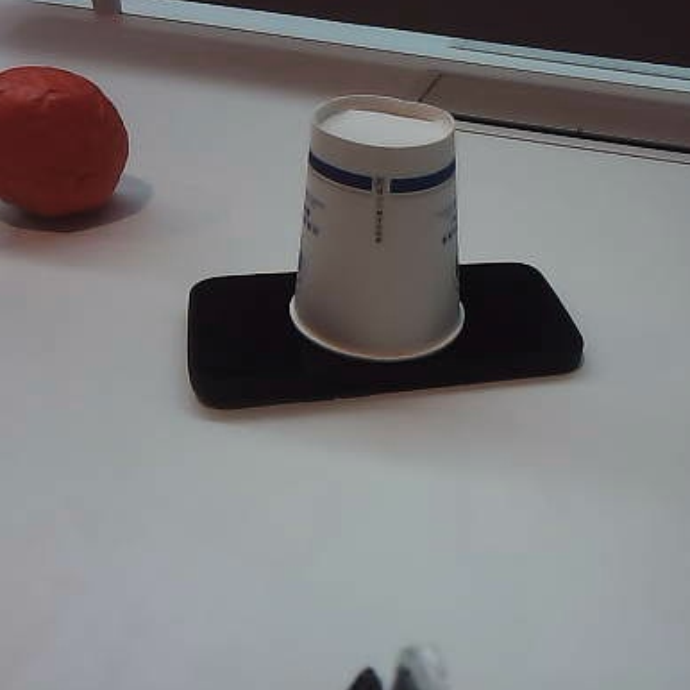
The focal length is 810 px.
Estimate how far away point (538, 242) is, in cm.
43.9
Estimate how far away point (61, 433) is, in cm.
29.7
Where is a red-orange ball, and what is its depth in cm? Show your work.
Position in the image: (45, 140)
Endpoints: (42, 67), (42, 227)
Apparent size = 227 - 67 = 160 px
True size: about 7.9 cm
Distance from the camera = focal length * true size / apparent size = 810 * 7.9 / 160 = 40.0 cm
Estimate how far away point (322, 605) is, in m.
0.24
